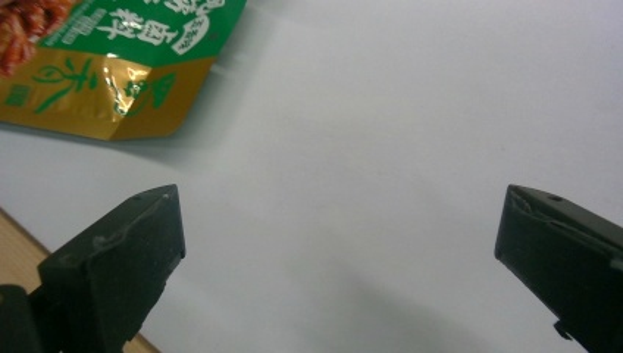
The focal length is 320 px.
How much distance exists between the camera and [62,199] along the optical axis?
0.558 feet

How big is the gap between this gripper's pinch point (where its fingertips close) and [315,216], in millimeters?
55

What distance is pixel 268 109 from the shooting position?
0.20 meters

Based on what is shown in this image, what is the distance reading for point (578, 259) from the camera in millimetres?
64

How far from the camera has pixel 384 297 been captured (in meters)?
0.15

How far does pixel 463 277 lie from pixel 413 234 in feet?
0.10

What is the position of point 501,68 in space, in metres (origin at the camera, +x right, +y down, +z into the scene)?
(0.134, -0.076, 0.223)

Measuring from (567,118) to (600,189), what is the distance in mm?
50

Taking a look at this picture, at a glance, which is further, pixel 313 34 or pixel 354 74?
pixel 313 34

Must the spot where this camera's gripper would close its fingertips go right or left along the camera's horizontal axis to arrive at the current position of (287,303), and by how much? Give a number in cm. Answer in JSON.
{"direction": "left", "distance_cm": 2.0}

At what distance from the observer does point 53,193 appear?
0.17 metres

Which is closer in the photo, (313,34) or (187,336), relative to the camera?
(187,336)

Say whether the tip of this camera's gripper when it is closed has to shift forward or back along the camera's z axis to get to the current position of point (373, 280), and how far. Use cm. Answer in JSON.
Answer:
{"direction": "forward", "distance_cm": 3.8}

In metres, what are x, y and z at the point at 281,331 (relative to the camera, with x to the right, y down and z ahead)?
(-0.013, 0.068, 0.139)

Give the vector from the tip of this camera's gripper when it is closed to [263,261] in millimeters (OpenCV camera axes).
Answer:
(-32, 34, 42)

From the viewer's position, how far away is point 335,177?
6.97 inches

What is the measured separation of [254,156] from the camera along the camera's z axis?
18.4 centimetres

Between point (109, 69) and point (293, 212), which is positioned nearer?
point (293, 212)

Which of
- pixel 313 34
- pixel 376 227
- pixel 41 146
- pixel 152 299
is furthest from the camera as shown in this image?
pixel 313 34

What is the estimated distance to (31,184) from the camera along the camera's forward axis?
17.5cm

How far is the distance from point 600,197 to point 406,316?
0.13m

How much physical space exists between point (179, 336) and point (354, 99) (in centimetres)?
16.1

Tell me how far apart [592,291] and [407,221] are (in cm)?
10.4

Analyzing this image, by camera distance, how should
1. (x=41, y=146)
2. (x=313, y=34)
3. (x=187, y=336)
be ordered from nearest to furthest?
(x=187, y=336), (x=41, y=146), (x=313, y=34)

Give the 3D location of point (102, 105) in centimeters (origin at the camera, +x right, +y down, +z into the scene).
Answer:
(-12.8, -4.3, 19.4)

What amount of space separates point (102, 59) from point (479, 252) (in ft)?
0.83

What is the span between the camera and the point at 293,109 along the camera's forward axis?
0.20 metres
